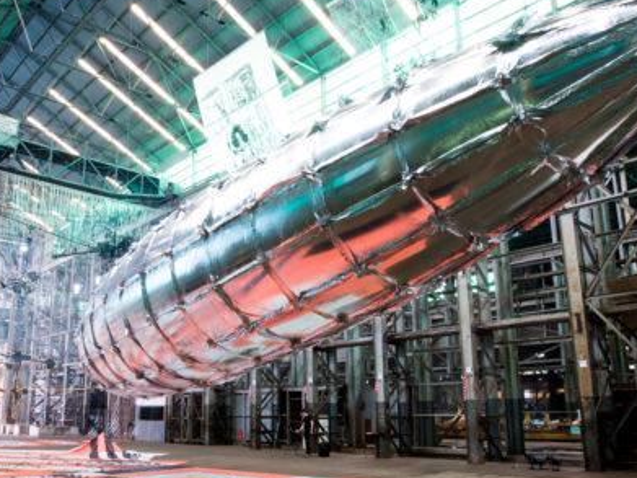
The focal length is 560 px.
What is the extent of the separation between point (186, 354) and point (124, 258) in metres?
1.20

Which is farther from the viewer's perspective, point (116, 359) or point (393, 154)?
point (116, 359)

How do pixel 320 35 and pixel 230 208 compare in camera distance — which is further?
pixel 320 35

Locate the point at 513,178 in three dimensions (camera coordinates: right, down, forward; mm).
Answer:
(989, -299, 3035)

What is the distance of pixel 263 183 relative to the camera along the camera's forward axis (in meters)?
3.34

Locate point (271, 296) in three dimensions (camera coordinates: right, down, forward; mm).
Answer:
(-300, 352, 3343)

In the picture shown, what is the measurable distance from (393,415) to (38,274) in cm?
1612

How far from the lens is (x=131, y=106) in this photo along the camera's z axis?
2652cm

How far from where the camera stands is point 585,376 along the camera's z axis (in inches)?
520

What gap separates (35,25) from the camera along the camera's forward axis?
78.9 ft

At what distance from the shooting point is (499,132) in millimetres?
2925

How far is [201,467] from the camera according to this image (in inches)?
484

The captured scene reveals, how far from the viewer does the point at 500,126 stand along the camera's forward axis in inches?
115

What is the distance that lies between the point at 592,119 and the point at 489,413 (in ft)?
46.1

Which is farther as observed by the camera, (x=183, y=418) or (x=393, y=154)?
(x=183, y=418)

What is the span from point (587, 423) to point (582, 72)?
39.7 feet

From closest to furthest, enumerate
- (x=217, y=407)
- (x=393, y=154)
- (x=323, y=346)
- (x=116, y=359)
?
(x=393, y=154) → (x=116, y=359) → (x=323, y=346) → (x=217, y=407)

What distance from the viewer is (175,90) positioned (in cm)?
2526

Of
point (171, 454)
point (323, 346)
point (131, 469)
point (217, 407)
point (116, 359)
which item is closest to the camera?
point (116, 359)

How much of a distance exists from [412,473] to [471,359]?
15.3 ft

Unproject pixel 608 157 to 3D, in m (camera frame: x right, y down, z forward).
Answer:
(1.48, -0.41, 3.11)

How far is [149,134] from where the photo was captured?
28399 mm

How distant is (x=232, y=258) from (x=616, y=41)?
2260mm
